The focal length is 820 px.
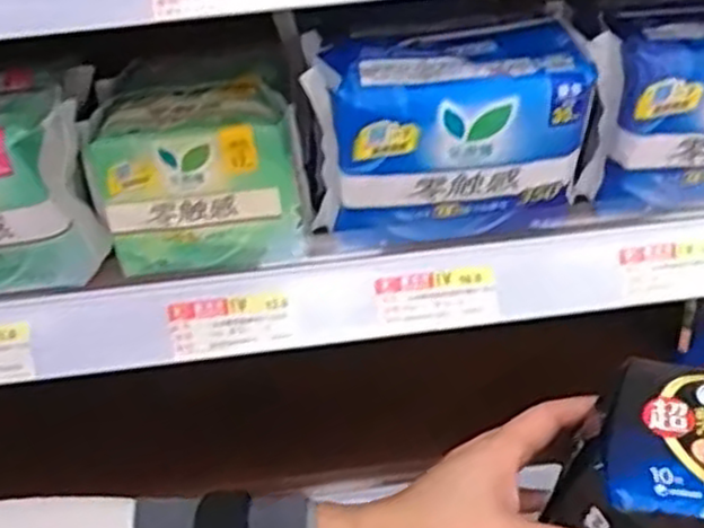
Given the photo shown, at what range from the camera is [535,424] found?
0.417 meters

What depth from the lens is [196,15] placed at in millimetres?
345

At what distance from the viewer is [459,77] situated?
0.385m

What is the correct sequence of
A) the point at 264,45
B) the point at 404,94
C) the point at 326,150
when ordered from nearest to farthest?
1. the point at 404,94
2. the point at 326,150
3. the point at 264,45

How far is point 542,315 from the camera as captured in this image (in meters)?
0.444

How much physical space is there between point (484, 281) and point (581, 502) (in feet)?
0.403

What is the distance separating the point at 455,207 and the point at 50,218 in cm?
20.7

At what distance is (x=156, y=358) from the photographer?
1.417 feet

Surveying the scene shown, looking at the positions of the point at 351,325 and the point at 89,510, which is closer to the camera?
the point at 89,510

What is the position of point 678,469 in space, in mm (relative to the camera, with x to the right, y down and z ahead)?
(146, 92, 366)

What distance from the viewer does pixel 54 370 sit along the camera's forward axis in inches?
16.94

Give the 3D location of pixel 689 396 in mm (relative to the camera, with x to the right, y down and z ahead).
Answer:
(164, 64, 397)

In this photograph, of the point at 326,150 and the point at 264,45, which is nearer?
the point at 326,150

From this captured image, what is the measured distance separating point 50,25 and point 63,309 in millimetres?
157

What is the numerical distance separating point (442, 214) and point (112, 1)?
0.192m

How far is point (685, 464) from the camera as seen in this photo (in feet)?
1.216

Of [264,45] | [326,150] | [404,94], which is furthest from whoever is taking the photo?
[264,45]

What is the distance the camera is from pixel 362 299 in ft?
1.435

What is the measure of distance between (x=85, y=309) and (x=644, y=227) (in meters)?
0.303

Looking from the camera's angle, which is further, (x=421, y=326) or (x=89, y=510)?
(x=421, y=326)

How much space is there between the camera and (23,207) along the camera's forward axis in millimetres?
401

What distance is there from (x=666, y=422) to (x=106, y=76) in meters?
0.369

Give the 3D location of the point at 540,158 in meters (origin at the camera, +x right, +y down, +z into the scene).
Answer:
(0.094, -0.053, 0.408)
